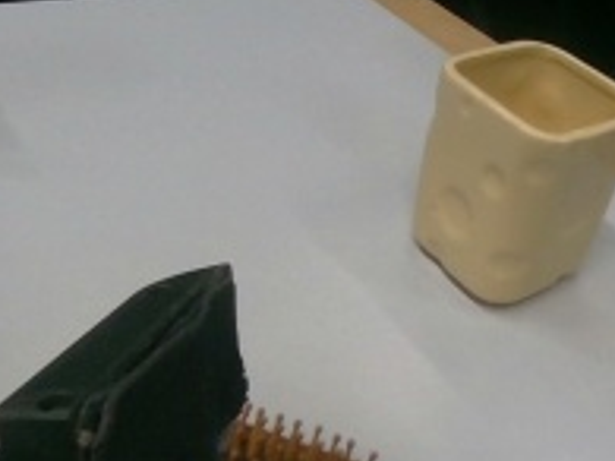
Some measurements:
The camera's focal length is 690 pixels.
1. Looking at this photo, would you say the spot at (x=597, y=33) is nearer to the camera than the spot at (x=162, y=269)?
no
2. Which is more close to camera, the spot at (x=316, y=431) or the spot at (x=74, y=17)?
It's the spot at (x=316, y=431).
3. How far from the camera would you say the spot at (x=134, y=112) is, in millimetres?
It's roughly 481 millimetres from the lens.
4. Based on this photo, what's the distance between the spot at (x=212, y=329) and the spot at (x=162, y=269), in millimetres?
~287 millimetres
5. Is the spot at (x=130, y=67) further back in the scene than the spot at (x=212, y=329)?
yes
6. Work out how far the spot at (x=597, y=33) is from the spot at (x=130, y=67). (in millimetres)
About 1335 millimetres apart.
